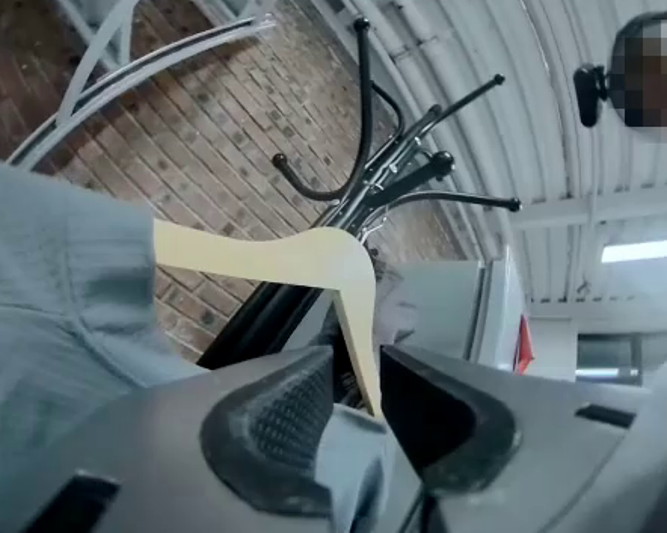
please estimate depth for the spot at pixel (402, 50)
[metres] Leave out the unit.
0.856
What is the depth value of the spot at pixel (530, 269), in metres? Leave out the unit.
2.245
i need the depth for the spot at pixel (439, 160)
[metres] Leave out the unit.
0.175
